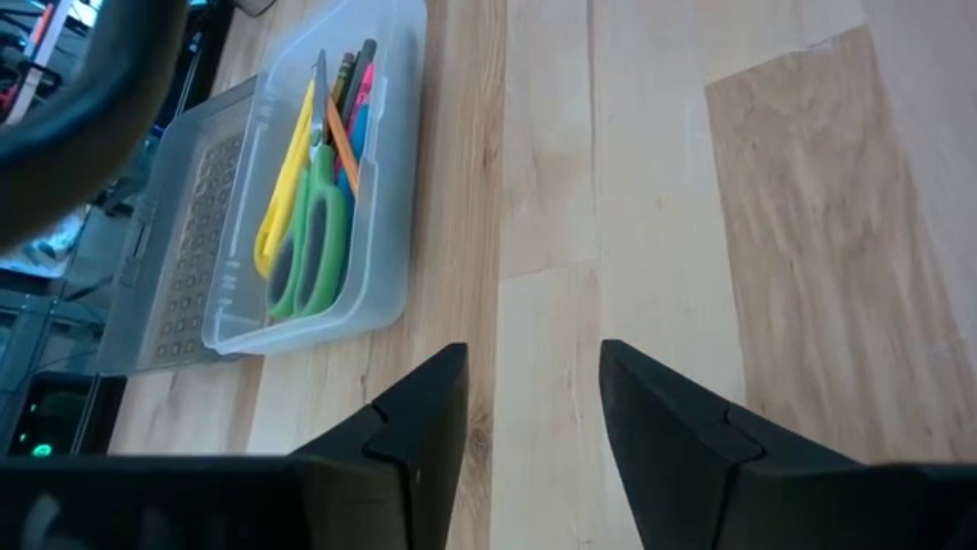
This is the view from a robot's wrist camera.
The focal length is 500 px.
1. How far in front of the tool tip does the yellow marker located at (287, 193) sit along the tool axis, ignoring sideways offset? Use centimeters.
Approx. 20.7 cm.
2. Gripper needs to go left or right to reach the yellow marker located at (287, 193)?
Hmm, left.
